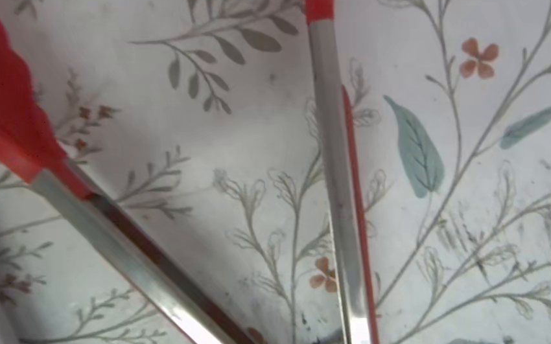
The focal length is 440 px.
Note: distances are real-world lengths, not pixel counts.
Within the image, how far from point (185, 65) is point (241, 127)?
0.027 metres

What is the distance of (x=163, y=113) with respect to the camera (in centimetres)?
14.6

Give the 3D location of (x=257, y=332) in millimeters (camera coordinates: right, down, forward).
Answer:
(-6, 52, 158)

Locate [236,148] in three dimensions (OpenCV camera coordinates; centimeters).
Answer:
(-1.4, -0.8, 14.9)

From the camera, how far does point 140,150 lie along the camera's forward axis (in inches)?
5.80

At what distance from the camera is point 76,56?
0.466 ft

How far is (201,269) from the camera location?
6.07 inches

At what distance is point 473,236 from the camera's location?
0.157 m

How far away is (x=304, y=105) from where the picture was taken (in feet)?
0.485

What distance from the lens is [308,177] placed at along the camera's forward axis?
0.151m

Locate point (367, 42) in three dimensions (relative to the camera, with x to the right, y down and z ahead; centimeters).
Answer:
(3.1, -4.2, 14.6)

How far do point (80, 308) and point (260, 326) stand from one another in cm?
6.2

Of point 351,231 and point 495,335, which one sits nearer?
point 351,231

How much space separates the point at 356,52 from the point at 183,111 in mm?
62

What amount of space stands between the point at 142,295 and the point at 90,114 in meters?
0.058

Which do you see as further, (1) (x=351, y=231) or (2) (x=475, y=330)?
(2) (x=475, y=330)

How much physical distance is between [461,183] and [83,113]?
0.132m

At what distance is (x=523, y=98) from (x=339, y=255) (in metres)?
0.082

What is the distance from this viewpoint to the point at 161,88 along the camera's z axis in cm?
14.5

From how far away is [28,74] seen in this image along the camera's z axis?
0.141 metres
